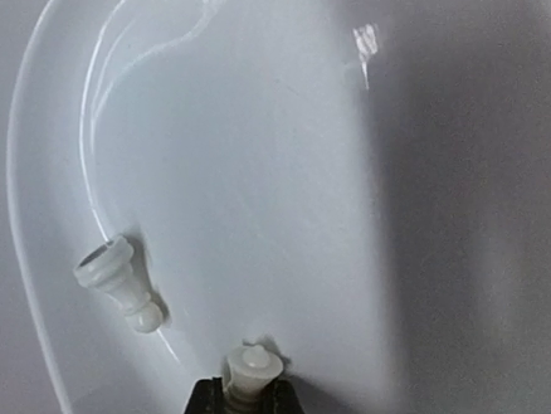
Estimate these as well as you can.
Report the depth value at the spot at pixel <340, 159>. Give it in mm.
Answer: 81 millimeters.
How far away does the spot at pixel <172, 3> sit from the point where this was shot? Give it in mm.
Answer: 88 millimeters.
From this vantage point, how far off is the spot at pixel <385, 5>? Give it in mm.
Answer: 74 millimeters.
